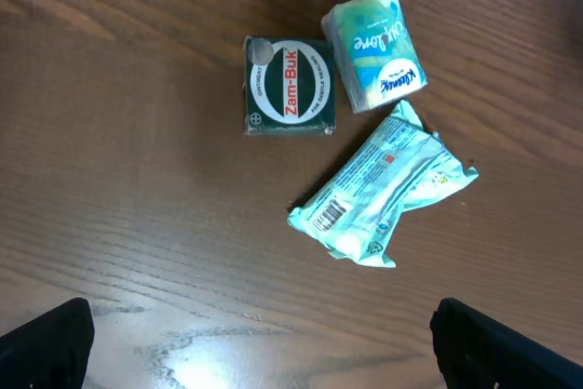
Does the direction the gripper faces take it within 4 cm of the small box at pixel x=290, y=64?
no
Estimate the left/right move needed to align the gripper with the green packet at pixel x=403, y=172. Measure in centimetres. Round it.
10 cm right.
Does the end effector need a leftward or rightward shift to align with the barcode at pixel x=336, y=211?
Right, judging by the image.
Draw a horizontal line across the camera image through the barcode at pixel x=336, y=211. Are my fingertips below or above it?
In the camera image, the fingertips are below the barcode at pixel x=336, y=211.
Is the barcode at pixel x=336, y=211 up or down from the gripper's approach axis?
It's down.
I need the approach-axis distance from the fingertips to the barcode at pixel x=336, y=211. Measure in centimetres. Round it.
The barcode at pixel x=336, y=211 is 14 cm ahead.
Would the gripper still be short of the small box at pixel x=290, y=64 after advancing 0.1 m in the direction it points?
yes
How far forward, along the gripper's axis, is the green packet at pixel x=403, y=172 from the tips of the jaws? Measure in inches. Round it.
It's 6 in.
